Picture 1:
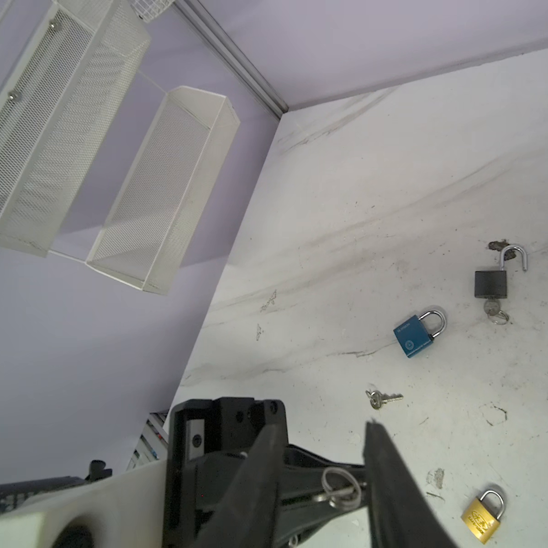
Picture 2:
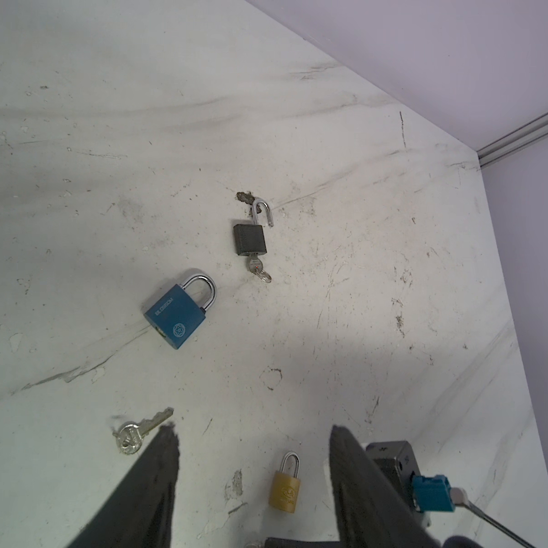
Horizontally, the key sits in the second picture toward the left.
